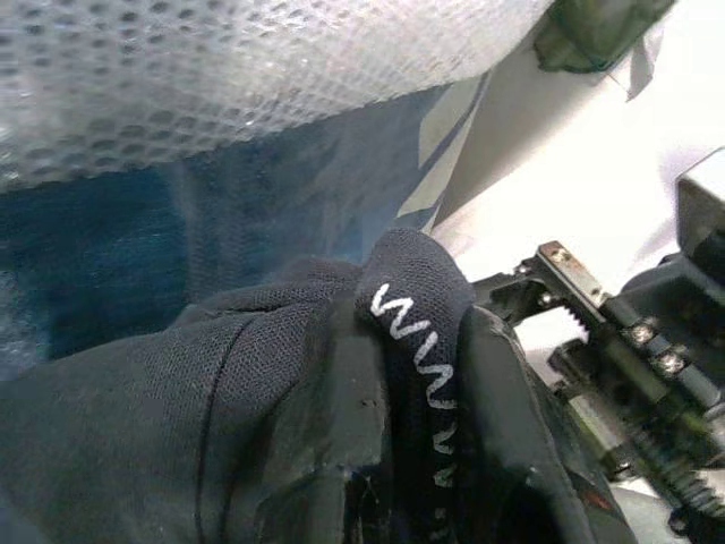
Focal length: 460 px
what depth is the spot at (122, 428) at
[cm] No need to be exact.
11 cm.
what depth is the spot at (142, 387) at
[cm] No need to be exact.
11 cm.
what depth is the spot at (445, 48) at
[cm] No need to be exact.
22 cm.
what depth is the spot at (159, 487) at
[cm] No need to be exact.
10 cm.
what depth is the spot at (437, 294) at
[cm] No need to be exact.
7 cm.
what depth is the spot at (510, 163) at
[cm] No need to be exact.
44 cm.
